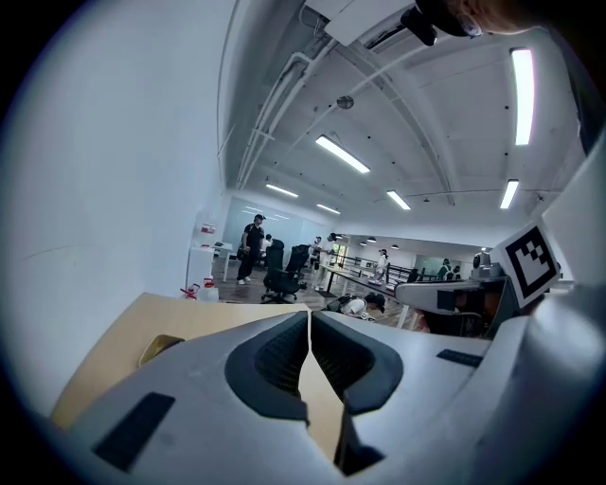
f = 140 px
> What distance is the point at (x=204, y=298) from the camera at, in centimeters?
about 132.6 cm
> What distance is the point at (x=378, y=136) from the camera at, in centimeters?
about 235.3 cm
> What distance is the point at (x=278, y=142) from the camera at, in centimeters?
about 327.8 cm
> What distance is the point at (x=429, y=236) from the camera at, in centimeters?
about 361.4 cm
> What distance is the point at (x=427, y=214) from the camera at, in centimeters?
about 372.1 cm
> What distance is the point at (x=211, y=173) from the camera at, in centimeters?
about 162.2 cm
